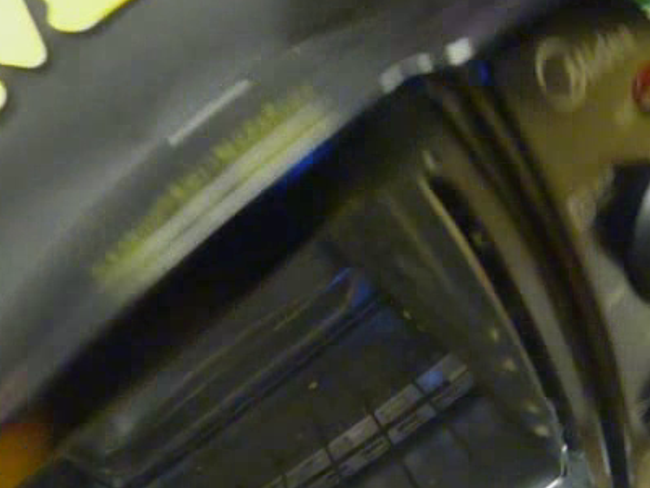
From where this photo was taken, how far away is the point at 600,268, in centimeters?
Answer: About 10.4 centimeters.
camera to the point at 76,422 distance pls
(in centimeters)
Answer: That's 7.9 centimeters.
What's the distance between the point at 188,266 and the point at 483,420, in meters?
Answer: Somewhere around 0.184 meters.
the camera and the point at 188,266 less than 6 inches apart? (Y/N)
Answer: Y.
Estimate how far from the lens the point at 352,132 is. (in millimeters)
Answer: I'd say 85 millimeters.
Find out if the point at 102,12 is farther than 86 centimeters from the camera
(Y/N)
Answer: N.
